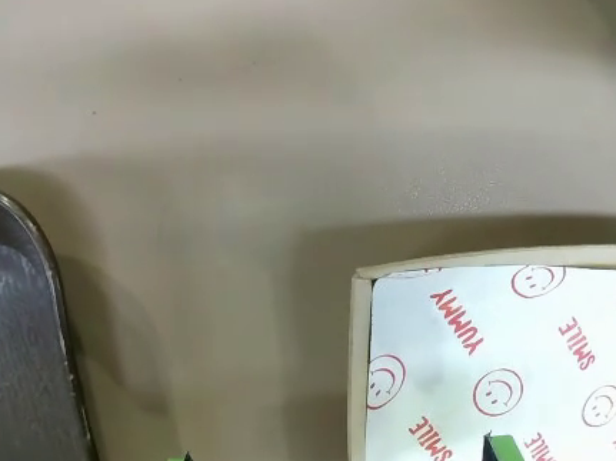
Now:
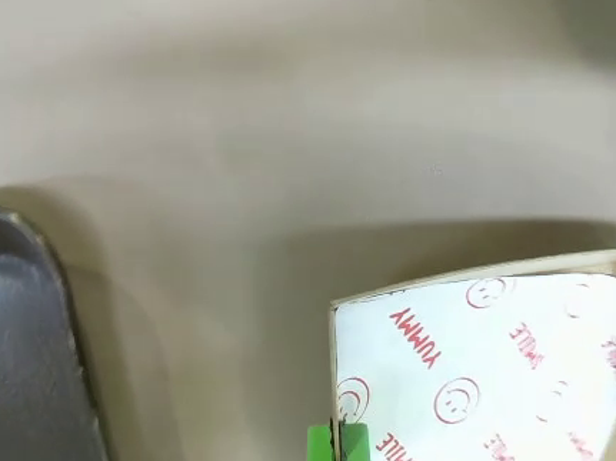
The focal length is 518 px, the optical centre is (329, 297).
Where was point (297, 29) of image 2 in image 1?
[323, 3]
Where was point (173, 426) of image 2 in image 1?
[174, 439]
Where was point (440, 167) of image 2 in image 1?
[475, 157]
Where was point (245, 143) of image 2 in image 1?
[262, 125]
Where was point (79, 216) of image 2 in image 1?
[75, 202]
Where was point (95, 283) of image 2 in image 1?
[90, 277]
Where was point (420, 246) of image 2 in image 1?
[453, 243]
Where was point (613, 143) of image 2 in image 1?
out of view
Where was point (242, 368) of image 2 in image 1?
[252, 377]
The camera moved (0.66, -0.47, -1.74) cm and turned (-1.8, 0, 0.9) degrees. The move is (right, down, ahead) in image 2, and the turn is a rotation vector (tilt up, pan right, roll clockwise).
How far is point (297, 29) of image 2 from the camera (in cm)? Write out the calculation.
Match in image 1: (323, 3)
Lens distortion: too large to triangulate
Estimated depth ≈ 14.9 cm
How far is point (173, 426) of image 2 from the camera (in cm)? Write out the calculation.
Match in image 1: (174, 439)
Lens distortion: too large to triangulate
Estimated depth ≈ 18.4 cm
